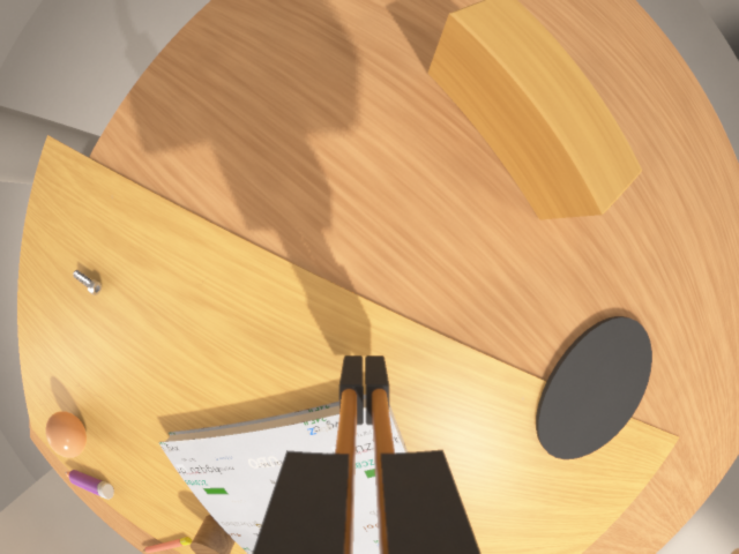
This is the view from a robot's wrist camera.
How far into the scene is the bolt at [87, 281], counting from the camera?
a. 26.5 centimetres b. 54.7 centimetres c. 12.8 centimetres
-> c
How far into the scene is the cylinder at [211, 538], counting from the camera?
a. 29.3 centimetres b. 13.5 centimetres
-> b
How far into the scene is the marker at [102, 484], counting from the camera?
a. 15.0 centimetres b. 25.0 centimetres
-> a
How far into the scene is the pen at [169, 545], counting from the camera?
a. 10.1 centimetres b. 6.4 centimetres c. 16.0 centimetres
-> c
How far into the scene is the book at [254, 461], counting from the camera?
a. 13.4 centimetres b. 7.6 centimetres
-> a
